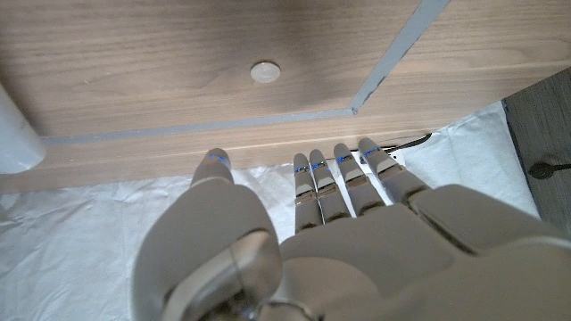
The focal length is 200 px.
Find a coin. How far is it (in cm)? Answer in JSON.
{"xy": [264, 72], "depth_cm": 15.9}
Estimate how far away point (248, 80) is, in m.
0.167
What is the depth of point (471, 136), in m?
0.480
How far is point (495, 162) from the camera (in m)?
0.465
